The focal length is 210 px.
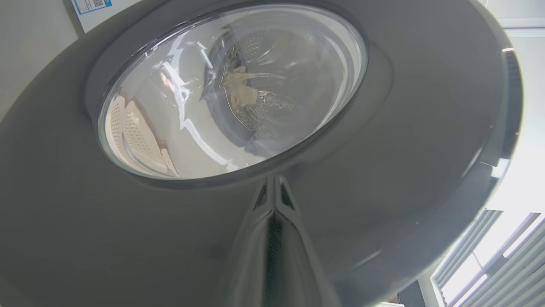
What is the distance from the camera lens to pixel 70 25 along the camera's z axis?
0.446 meters
